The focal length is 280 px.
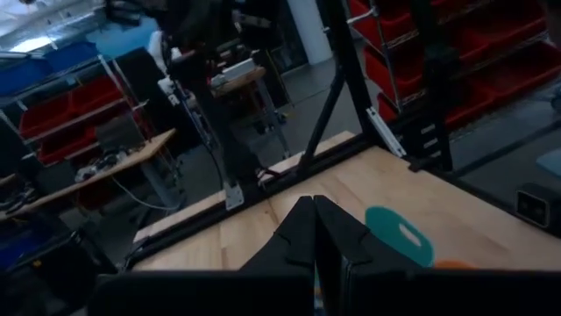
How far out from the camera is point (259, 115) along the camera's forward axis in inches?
147.84

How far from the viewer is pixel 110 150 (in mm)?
2724

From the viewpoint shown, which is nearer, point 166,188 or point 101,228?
point 166,188

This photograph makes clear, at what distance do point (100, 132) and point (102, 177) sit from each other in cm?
81.5

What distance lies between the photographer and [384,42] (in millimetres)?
1561

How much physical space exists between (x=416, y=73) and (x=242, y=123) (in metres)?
2.49

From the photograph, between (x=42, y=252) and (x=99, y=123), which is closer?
(x=42, y=252)

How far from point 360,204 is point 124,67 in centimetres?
362.2

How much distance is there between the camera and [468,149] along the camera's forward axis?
2.17m

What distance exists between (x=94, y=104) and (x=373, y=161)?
3.49 m

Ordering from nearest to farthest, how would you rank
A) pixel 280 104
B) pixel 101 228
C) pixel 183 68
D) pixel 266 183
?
1. pixel 183 68
2. pixel 266 183
3. pixel 101 228
4. pixel 280 104

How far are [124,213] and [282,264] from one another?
152.41 inches

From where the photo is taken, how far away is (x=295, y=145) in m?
3.15

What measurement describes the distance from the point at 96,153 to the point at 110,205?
682 mm

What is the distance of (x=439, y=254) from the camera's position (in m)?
0.42

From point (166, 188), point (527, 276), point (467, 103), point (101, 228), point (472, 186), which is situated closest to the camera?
point (527, 276)

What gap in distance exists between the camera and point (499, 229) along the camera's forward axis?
41.5cm

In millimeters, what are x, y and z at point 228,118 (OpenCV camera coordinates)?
(-134, -105, 704)

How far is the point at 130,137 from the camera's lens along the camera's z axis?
295.4 centimetres

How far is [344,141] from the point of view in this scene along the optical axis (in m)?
0.85

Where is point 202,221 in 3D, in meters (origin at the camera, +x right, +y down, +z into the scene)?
(-0.215, 0.165, 0.767)

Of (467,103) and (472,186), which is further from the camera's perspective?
(467,103)

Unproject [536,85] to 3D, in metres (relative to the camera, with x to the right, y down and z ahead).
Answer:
(1.818, -0.537, 2.014)
